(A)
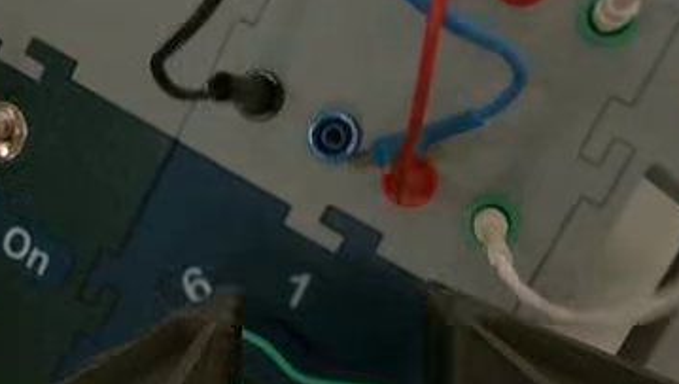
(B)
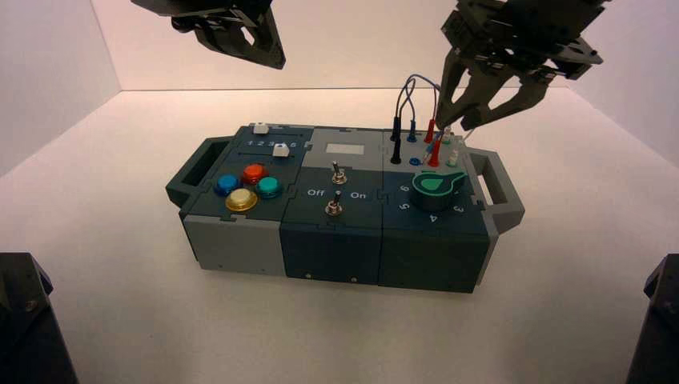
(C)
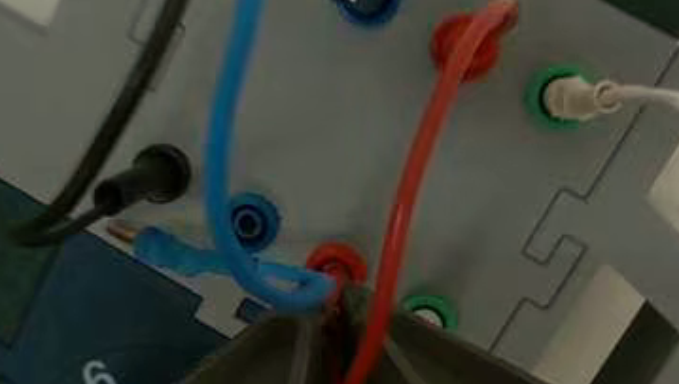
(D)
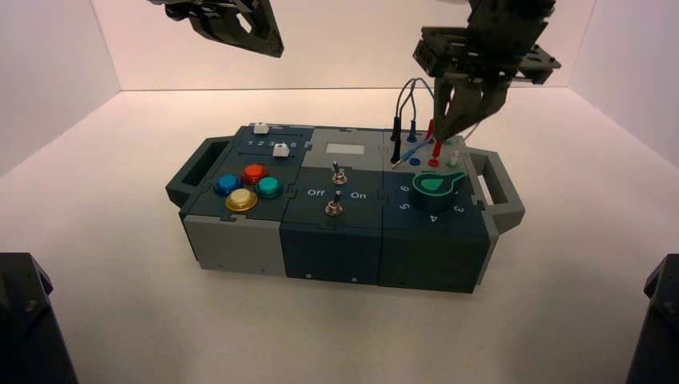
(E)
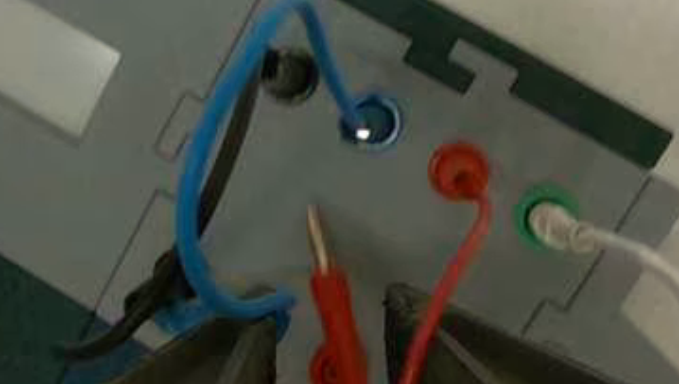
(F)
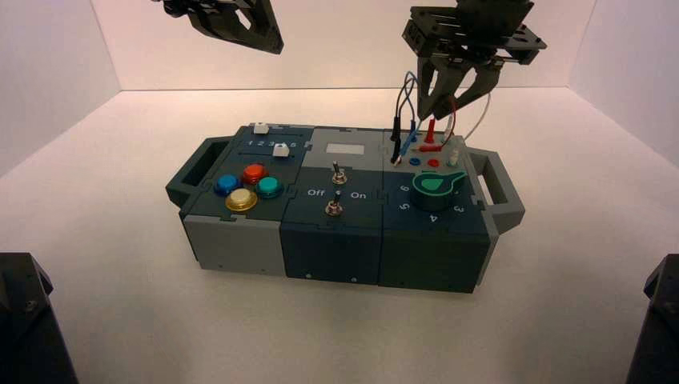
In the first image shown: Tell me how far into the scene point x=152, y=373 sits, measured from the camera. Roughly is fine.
About 100 mm

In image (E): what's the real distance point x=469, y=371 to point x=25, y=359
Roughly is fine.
About 152 mm

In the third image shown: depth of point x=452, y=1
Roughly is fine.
About 171 mm

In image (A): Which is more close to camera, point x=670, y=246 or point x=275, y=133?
Point x=275, y=133

